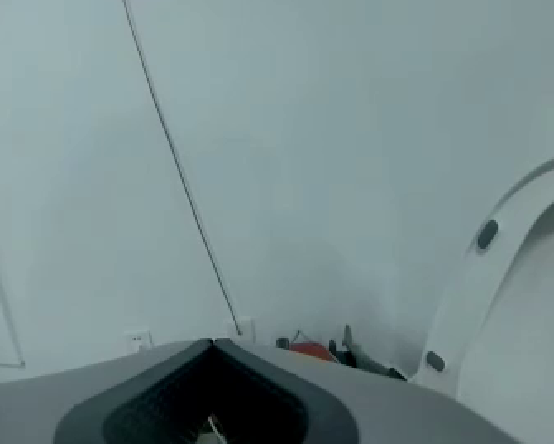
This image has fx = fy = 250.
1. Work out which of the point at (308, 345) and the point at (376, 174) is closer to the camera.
point at (308, 345)
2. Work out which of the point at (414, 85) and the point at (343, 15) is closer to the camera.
point at (414, 85)
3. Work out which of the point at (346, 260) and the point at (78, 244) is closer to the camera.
point at (78, 244)
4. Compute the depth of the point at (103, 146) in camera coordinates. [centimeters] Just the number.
61.8
